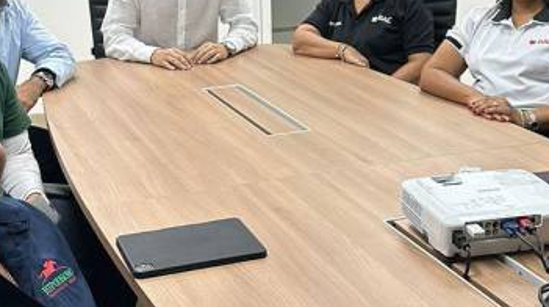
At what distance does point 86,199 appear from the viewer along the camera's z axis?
2.00m

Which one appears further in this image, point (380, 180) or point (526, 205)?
point (380, 180)

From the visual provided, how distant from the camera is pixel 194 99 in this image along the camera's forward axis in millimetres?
2875

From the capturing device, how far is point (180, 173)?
2158 mm

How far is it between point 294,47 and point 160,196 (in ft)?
5.52

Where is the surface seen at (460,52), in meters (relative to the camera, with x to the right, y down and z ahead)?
(0.63, -0.34, 2.98)

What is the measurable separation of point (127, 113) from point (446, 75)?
3.33 ft

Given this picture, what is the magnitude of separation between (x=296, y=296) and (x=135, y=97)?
1.54 m

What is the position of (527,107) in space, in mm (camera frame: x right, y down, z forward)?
(795, -145, 2762)

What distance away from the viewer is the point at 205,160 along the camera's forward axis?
2.25 metres

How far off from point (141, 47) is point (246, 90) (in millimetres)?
626

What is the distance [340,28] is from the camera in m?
3.57

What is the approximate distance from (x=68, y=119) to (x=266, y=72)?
837 mm

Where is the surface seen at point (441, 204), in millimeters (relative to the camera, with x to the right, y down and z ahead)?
(308, 93, 1630)

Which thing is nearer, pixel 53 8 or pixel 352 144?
pixel 352 144

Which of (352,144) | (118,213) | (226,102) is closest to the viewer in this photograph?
(118,213)

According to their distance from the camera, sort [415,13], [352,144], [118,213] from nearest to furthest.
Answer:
[118,213] → [352,144] → [415,13]

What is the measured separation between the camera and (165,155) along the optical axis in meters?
2.30

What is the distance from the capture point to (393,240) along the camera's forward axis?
1.73 metres

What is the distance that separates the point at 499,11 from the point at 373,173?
1.07 metres

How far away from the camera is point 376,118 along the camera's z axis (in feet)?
8.55

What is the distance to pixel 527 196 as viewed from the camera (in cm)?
166

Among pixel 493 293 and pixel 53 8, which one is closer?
pixel 493 293
